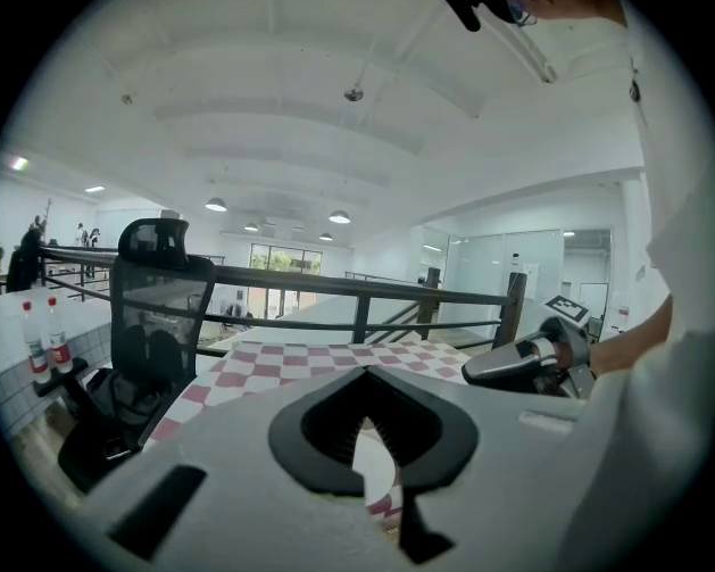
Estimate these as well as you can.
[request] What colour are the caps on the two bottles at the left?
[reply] Red
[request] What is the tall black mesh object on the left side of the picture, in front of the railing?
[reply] An office chair with a headrest
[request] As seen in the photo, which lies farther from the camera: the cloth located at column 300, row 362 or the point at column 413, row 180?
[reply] point at column 413, row 180
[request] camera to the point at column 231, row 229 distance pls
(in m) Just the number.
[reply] 5.08
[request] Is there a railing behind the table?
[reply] Yes, a dark railing runs behind the table.
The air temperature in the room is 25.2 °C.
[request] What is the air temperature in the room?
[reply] 25.2 °C
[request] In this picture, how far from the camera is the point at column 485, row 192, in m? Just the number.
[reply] 1.73
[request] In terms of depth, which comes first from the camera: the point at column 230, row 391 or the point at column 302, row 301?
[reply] point at column 230, row 391
